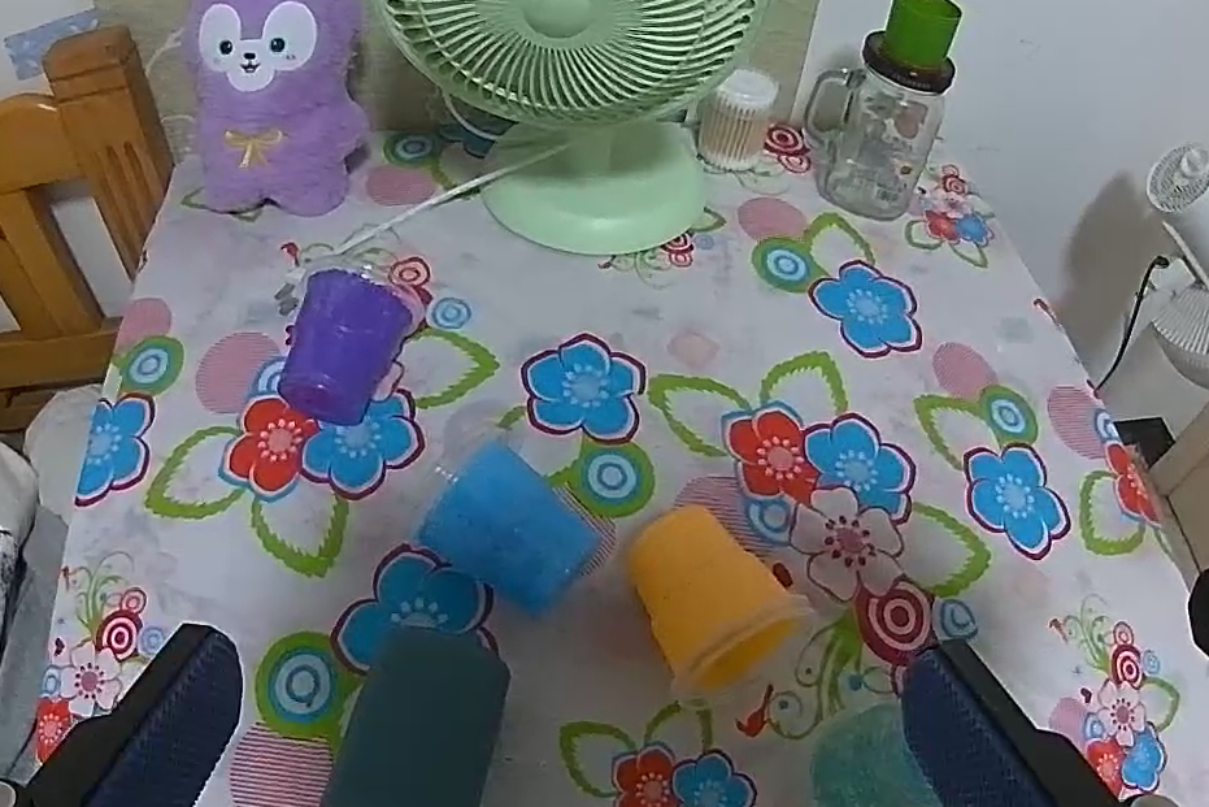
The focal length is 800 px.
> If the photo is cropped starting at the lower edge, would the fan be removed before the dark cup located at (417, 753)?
No
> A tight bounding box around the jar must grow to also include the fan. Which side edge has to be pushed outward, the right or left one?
Left
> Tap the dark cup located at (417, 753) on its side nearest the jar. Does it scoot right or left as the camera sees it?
Left
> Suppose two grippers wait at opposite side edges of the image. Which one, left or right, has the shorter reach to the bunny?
Left
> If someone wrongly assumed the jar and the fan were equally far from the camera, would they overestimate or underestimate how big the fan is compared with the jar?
Overestimate
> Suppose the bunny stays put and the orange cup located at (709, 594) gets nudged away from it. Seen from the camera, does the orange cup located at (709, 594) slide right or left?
Right
